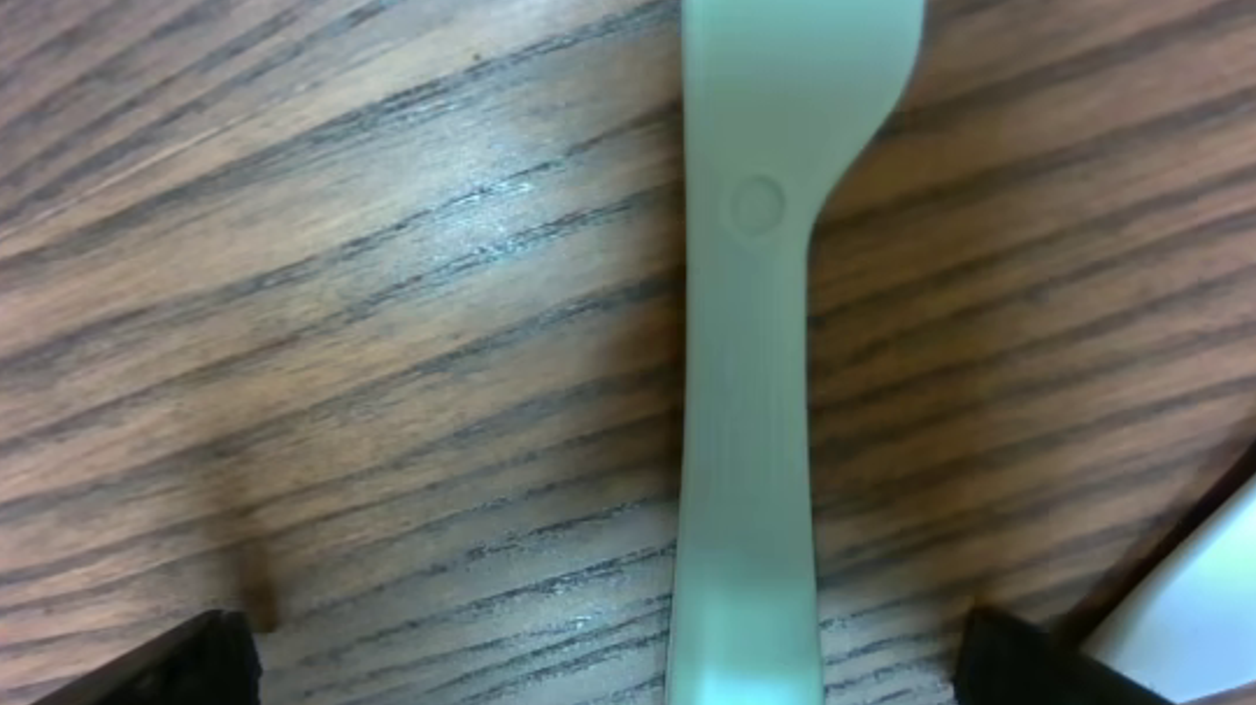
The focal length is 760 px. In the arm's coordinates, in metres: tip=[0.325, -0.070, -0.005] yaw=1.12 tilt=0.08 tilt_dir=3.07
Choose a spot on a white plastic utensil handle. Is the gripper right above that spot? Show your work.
White plastic utensil handle: pixel (1236, 606)
Spot straight below the gripper: (595, 637)
Offset right in the image ≈ 0.076 m
Offset up in the image ≈ 0.010 m
Image right, in the arm's axes = (cos(yaw), sin(yaw)) = (cos(1.12), sin(1.12)) = (0.436, 0.900)
Image up, in the arm's axes = (-sin(yaw), cos(yaw)) = (-0.900, 0.436)
Move = offset right · image right + offset up · image up = 0.076 · (0.436, 0.900) + 0.010 · (-0.900, 0.436) = (0.024, 0.073) m
Target = tip + move = (0.325, -0.070) + (0.024, 0.073) = (0.349, 0.003) m
Distance to move = √(0.024² + 0.073²) = 0.077 m
Lined up (within 0.02 m)? 0.077 ≥ 0.02, so no
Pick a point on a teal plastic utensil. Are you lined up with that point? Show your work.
Teal plastic utensil: pixel (801, 29)
Spot straight below the gripper: (595, 637)
Offset right in the image ≈ 0.019 m
Offset up in the image ≈ 0.071 m
Image right, in the arm's axes = (cos(yaw), sin(yaw)) = (cos(1.12), sin(1.12)) = (0.436, 0.900)
Image up, in the arm's axes = (-sin(yaw), cos(yaw)) = (-0.900, 0.436)
Move = offset right · image right + offset up · image up = 0.019 · (0.436, 0.900) + 0.071 · (-0.900, 0.436) = (-0.056, 0.048) m
Target = tip + move = (0.325, -0.070) + (-0.056, 0.048) = (0.269, -0.022) m
Distance to move = √((-0.056)² + 0.048²) = 0.074 m
Lined up (within 0.02 m)? 0.074 ≥ 0.02, so no
